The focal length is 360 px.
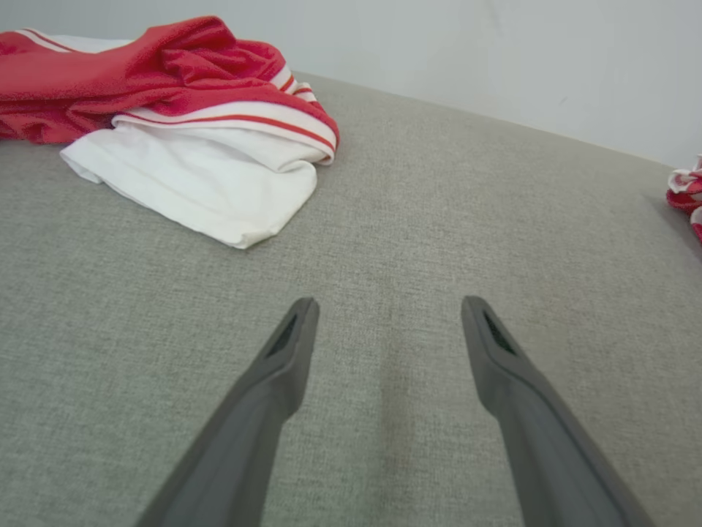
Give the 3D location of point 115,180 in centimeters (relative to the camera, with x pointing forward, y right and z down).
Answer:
(18.6, -11.8, -4.2)

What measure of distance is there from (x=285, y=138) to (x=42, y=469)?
17.5cm

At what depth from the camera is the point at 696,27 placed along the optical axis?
45.4 cm

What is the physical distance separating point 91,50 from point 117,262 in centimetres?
21.1

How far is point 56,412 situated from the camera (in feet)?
0.411

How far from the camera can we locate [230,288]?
16.2 centimetres

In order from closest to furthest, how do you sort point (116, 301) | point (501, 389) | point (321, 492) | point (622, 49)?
point (501, 389) → point (321, 492) → point (116, 301) → point (622, 49)

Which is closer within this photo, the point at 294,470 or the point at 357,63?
the point at 294,470

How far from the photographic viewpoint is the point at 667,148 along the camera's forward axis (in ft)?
1.907

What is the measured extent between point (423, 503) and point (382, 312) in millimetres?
73

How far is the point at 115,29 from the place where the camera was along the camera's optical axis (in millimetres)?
564

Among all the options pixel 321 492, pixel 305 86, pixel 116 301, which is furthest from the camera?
pixel 305 86

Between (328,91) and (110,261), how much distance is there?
25.1 cm

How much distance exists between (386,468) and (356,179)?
0.521ft

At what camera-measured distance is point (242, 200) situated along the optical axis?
19.2 centimetres

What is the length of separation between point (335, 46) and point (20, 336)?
0.549m

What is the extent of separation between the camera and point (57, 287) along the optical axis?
0.153m

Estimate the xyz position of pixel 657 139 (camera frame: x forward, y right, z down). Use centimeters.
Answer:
(57.3, 53.8, -21.8)

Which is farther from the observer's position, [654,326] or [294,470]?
[654,326]

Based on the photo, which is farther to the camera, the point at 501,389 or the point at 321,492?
the point at 321,492

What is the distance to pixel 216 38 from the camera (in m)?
0.229

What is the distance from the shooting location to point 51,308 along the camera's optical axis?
0.148 metres

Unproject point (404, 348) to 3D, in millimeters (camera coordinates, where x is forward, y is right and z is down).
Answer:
(153, 23, 36)
